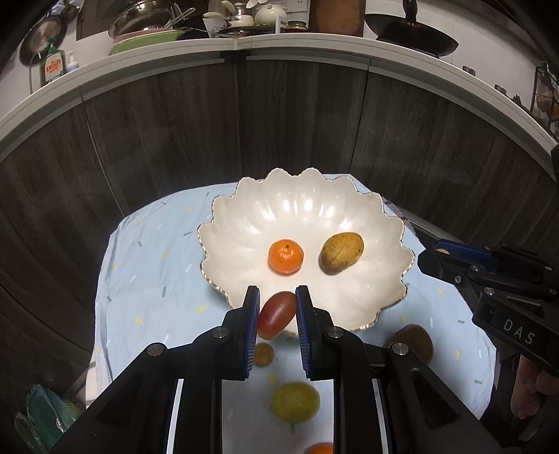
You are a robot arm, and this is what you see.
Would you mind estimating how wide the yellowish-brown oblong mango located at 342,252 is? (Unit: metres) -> 0.049 metres
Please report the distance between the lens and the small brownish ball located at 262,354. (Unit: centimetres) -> 20.4 centimetres
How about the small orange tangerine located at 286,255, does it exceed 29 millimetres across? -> yes
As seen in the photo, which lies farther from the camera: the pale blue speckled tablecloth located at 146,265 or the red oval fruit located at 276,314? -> the pale blue speckled tablecloth
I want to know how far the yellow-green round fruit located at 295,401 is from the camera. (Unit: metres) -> 0.152 metres
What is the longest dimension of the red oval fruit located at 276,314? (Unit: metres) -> 0.030 metres
